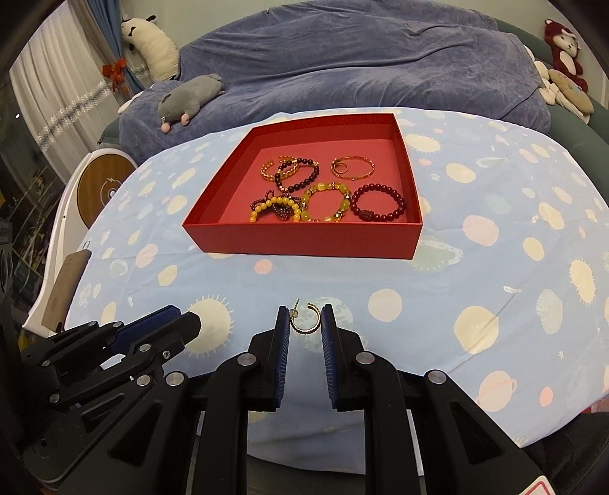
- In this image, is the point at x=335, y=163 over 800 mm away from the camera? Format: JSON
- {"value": false}
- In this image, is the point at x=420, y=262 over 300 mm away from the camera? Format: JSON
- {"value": false}
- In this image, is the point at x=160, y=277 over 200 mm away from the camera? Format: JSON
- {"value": true}
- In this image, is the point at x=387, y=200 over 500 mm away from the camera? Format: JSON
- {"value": false}
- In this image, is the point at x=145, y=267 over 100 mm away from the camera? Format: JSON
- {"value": true}
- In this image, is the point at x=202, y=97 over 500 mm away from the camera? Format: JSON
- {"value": true}
